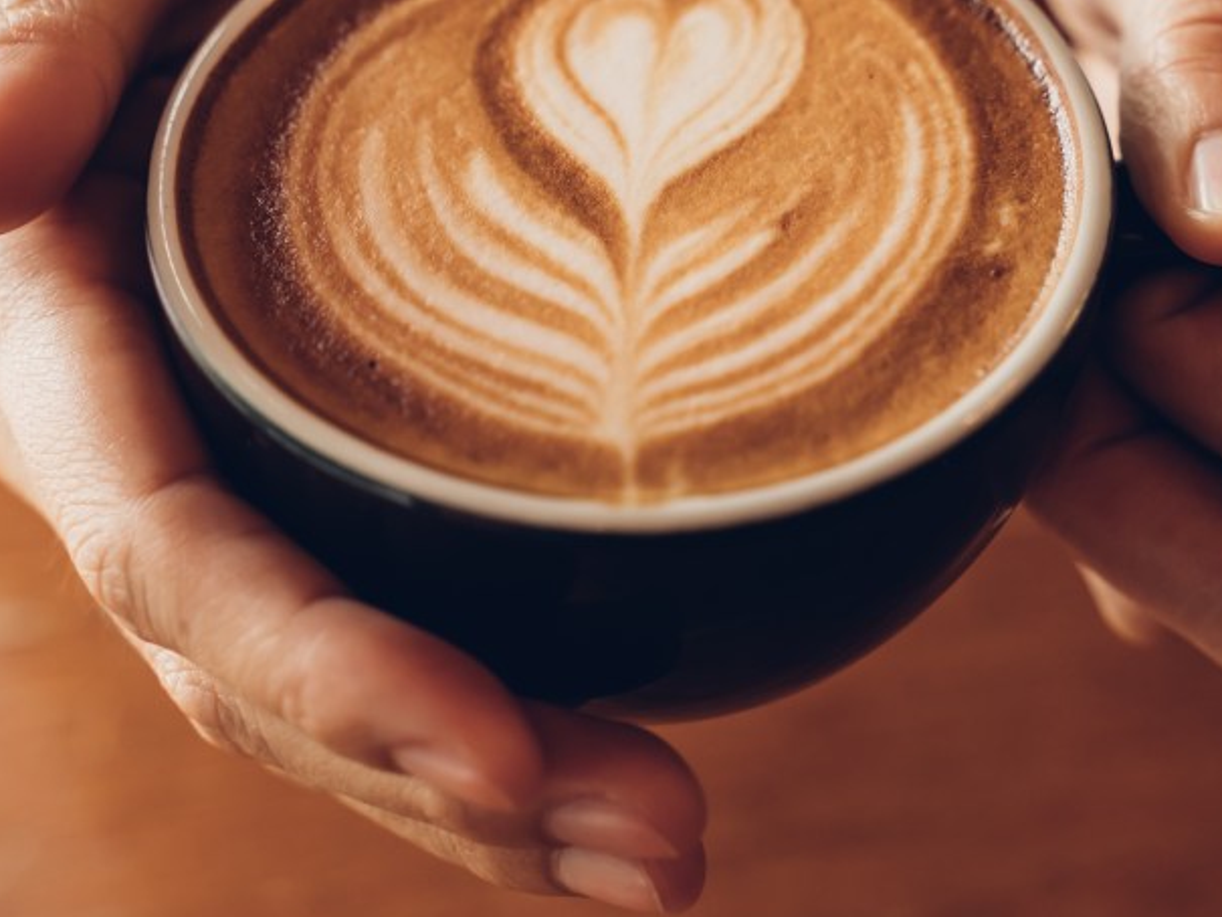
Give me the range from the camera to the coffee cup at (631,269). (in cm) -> 24.6 cm.
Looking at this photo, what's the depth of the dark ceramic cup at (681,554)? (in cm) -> 20.7 cm.
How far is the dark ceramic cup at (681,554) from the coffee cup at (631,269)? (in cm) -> 4.6 cm.
